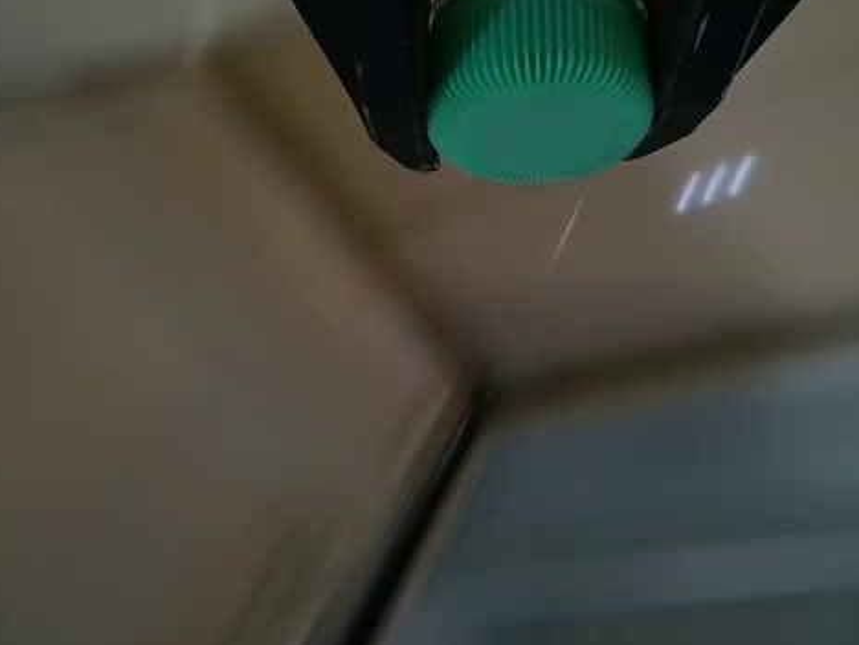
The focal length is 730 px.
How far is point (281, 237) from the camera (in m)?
0.84
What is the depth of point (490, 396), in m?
0.92
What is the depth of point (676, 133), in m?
0.09
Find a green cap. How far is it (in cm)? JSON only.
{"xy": [540, 79], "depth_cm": 8.0}
